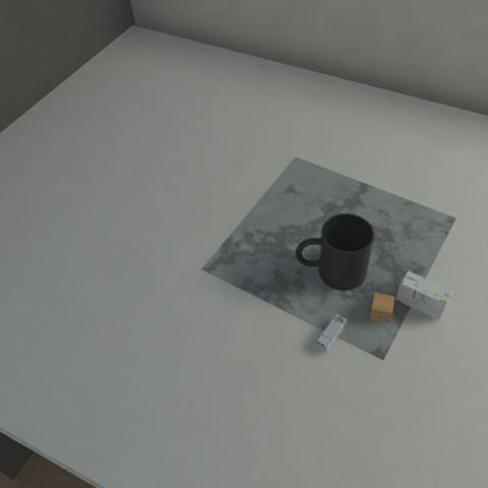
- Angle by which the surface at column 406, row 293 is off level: 89°
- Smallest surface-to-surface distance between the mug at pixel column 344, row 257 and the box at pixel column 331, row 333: 5.1 centimetres
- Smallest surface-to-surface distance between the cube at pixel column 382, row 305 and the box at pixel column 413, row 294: 1.4 centimetres
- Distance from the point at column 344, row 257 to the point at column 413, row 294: 11.5 centimetres
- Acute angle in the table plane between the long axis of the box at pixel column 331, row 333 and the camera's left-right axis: 54°
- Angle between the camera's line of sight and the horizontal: 51°
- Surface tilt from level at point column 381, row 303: 0°
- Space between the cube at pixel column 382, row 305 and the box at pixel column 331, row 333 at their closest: 3.6 centimetres
